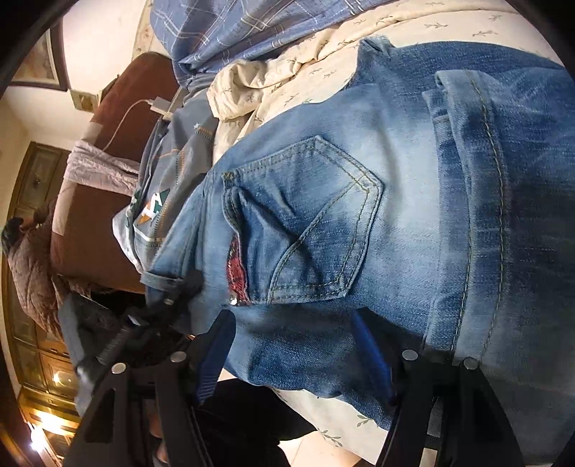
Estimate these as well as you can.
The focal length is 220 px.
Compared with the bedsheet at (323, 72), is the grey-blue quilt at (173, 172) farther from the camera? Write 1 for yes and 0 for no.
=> 1
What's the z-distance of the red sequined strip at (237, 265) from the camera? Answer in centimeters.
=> 15.4 centimetres
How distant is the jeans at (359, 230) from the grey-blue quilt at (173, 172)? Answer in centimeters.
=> 34.6 centimetres
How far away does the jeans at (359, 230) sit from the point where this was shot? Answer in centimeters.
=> 10.9 centimetres
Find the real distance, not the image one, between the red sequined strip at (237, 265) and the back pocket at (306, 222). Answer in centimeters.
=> 5.9 centimetres
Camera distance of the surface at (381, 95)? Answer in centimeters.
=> 10.6 centimetres
